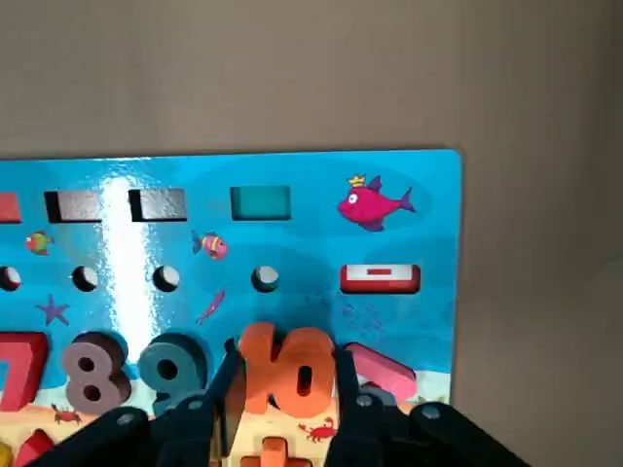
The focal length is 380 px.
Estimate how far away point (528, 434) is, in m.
0.172
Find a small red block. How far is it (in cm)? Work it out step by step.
Pixel: (10, 206)
Endpoints: (10, 193), (10, 222)
Apparent size = 222 - 193 = 29 px
Real size: about 1.3 cm
Distance = focal length * real size / apparent size = 380 * 1.3 / 29 = 17.0 cm
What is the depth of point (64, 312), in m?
0.174
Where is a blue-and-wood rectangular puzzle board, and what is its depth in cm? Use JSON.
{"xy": [198, 247], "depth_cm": 16.2}
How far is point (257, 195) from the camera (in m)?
0.157
